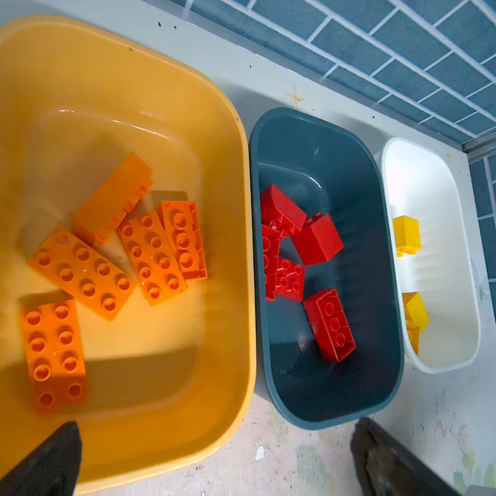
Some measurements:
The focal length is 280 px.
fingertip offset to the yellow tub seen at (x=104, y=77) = 78 mm left; 112 mm up; 176 mm forward
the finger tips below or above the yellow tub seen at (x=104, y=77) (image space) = below
